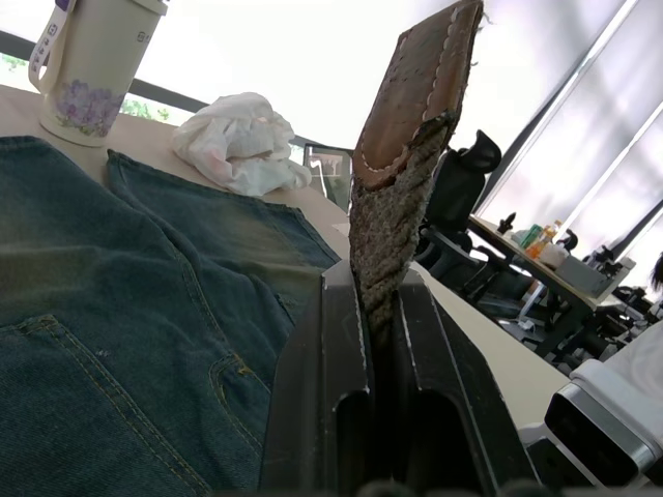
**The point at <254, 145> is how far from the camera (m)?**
Approximately 0.604 meters

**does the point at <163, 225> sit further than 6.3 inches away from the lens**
Yep

